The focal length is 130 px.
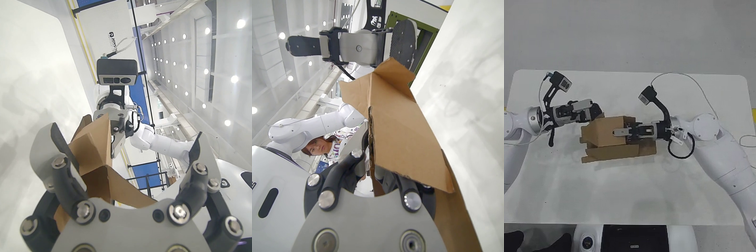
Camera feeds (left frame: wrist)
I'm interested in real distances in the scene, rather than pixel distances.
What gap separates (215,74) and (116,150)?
5.563 meters

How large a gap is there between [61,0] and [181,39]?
5441 mm

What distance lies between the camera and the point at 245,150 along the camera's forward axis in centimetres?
377.0

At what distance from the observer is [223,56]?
3822mm

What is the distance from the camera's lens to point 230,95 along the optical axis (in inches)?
153.55

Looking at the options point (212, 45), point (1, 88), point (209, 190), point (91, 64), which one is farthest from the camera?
point (212, 45)

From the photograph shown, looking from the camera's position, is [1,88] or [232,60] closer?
[1,88]

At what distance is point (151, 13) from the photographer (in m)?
4.857

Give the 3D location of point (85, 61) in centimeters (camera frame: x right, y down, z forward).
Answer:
(-83.3, -132.0, 261.0)

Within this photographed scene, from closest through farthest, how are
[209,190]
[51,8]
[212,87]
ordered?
[209,190] < [51,8] < [212,87]

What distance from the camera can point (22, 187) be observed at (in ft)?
0.834

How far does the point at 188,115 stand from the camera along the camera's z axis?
624.6cm

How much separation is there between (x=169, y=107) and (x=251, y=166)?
431.4 centimetres

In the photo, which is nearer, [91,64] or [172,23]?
[91,64]

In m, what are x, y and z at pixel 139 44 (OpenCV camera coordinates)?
(0.276, -1.747, 2.643)

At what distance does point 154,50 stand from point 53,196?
827.3 centimetres

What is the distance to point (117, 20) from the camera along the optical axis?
239.9 centimetres

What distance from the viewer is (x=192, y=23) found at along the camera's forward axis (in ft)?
15.143

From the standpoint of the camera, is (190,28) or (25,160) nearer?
(25,160)

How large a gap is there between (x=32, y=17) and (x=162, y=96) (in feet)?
23.955

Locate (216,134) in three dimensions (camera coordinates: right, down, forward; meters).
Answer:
(3.639, 0.366, 4.805)

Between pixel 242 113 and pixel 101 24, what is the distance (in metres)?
4.601

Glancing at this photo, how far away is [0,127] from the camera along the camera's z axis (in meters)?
0.236
